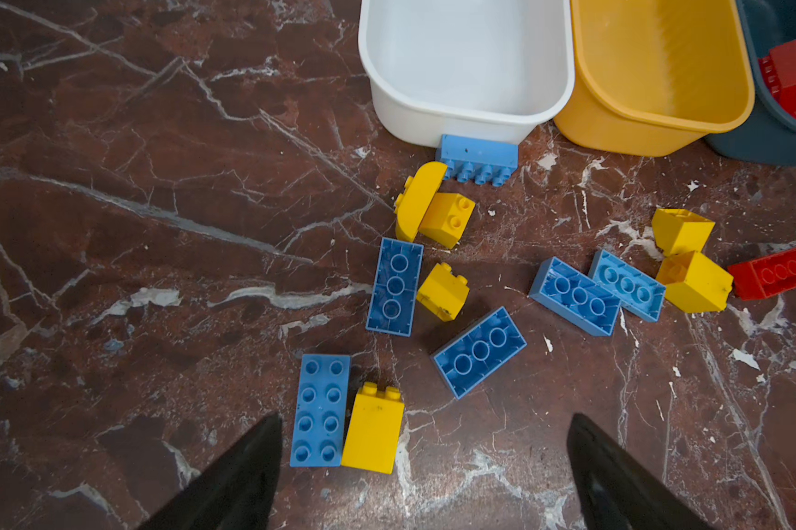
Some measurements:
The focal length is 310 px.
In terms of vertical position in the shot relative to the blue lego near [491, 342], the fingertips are further down.
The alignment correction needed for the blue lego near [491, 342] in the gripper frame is 5.2 cm right and 6.6 cm down.
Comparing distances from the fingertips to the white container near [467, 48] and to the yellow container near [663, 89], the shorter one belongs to the white container.
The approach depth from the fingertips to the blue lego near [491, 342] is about 11.5 cm.
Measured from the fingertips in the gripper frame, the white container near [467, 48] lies 4.8 cm right, 12.3 cm up and 30.0 cm forward.
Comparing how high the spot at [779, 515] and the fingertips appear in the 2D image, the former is lower.
